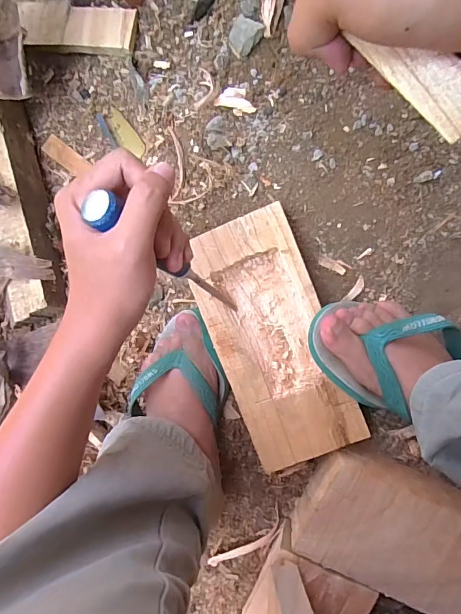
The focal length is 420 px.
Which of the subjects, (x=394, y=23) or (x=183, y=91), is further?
(x=183, y=91)

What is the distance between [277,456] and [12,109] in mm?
504

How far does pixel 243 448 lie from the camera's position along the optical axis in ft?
1.67

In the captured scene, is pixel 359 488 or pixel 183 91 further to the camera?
pixel 183 91

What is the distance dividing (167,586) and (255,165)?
402 millimetres

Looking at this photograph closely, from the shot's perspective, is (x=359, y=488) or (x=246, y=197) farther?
(x=246, y=197)

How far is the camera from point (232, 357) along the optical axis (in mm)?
451

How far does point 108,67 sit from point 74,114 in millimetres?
71

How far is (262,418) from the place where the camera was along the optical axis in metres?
0.45

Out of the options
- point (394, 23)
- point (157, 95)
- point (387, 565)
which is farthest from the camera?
point (157, 95)

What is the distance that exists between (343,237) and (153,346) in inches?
9.99

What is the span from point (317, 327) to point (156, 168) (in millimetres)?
223

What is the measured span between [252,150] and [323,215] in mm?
110

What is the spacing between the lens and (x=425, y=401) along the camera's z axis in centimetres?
37.6

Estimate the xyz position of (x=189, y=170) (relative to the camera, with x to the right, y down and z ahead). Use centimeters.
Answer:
(-4.8, -16.0, 49.5)

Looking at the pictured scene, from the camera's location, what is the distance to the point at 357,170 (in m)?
0.46

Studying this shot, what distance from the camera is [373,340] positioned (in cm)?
40.5

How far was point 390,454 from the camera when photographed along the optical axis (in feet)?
1.58

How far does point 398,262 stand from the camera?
0.46 metres

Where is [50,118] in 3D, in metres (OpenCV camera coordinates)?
(-0.229, -0.241, 0.535)

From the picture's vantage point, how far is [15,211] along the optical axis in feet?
1.49

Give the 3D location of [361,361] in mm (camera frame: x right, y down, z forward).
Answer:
(124, 51, 402)

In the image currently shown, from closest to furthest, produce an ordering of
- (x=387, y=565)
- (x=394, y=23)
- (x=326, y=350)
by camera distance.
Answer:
1. (x=394, y=23)
2. (x=326, y=350)
3. (x=387, y=565)
